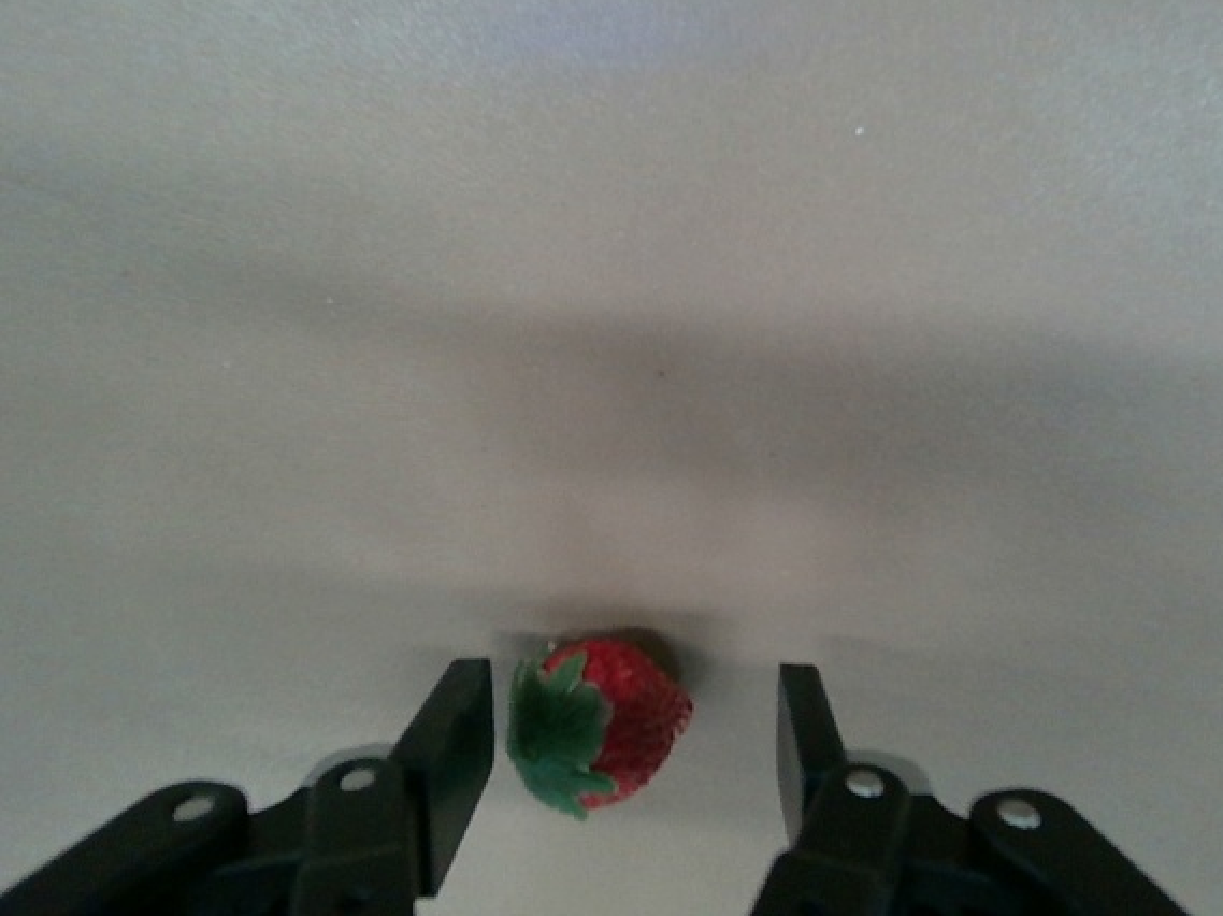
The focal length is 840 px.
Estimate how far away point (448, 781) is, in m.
0.129
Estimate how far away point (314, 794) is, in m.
0.110
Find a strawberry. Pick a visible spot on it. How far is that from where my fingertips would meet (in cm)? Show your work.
Where the fingertips would meet: at (638, 706), depth ≈ 16.4 cm
Strawberry: at (598, 717), depth ≈ 15.0 cm
Forward = object depth − fingertip depth = 15.0 − 16.4 = -1.4 cm
Right of the fingertips ≈ -0.6 cm
Down from the fingertips ≈ -0.3 cm
Distance = √(forward² + right² + down²) = √((-1.4)² + (-0.6)² + (-0.3)²) = 1.6 cm
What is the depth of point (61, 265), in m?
0.147
